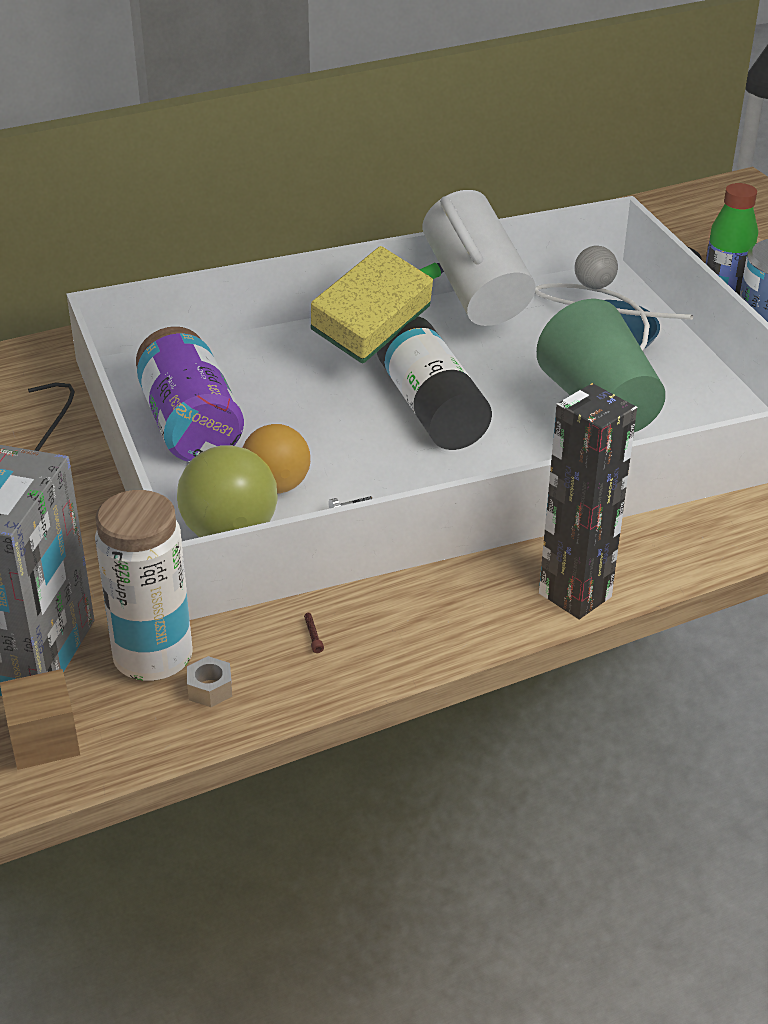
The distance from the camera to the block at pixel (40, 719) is 1.04 meters.
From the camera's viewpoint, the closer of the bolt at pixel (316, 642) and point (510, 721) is the bolt at pixel (316, 642).
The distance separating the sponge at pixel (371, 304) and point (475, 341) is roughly 0.16 meters.
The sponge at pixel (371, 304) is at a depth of 1.37 meters.
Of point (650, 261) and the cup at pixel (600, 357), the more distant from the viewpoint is point (650, 261).
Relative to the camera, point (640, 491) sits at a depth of 1.27 meters.
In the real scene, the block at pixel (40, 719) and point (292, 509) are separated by 0.33 meters, point to point.
